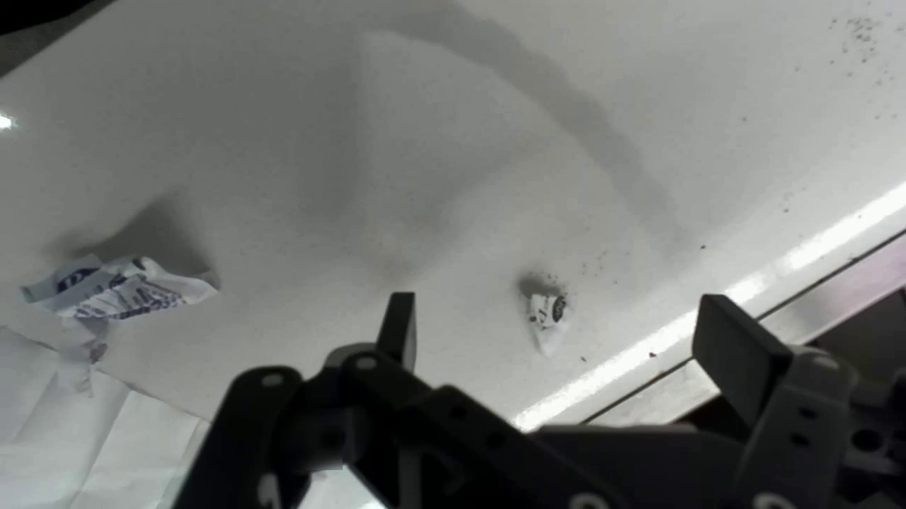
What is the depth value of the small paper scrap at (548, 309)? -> 0.182 meters
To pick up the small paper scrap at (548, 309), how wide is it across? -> 0.013 meters
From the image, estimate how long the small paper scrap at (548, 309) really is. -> 0.022 meters
